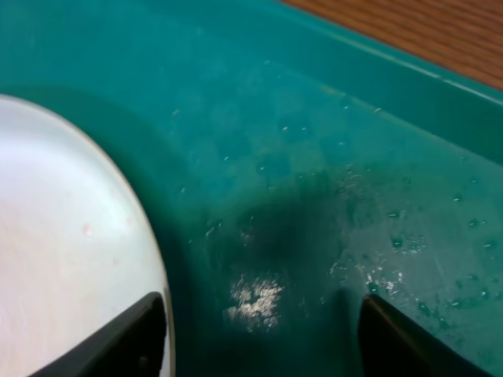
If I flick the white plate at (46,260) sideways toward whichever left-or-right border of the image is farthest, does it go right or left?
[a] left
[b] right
[b]
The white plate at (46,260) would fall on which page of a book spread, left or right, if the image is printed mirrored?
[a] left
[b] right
[b]
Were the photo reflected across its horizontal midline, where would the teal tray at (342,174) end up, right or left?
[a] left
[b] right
[b]
